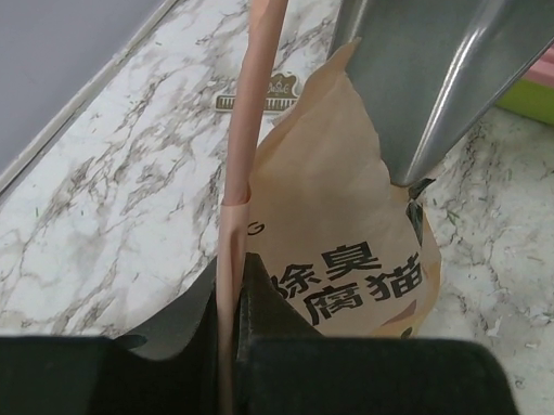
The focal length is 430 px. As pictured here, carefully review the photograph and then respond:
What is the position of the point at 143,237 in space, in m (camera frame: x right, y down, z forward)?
(-0.140, 0.032, 0.440)

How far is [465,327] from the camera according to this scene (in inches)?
13.17

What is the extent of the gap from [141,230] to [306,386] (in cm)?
43.8

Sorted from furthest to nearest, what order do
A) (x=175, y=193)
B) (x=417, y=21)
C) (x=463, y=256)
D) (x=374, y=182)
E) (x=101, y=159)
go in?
(x=101, y=159), (x=175, y=193), (x=463, y=256), (x=417, y=21), (x=374, y=182)

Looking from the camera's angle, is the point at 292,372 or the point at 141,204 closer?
the point at 292,372

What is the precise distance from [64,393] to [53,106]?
622 mm

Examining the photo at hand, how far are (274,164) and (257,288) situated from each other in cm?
4.8

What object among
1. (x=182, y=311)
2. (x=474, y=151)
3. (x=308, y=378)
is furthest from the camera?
(x=474, y=151)

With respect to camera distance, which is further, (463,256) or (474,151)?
(474,151)

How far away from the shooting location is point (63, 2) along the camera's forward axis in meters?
0.513

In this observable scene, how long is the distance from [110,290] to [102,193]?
12.1cm

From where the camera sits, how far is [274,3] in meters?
0.091

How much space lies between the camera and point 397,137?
0.623 feet

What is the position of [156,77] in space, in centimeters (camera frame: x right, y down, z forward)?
(-15.7, -16.9, 54.7)

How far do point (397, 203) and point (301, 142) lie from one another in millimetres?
53

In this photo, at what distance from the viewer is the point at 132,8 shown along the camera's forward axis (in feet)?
1.953

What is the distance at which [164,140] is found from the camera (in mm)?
494

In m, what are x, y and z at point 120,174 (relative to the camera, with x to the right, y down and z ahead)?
(-0.182, -0.038, 0.486)

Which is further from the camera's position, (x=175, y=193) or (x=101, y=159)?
(x=101, y=159)

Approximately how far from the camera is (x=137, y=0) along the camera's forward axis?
0.596 m

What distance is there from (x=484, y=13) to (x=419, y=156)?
0.194ft

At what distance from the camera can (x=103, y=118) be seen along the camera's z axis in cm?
53.6

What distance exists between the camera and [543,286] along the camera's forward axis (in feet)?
1.101
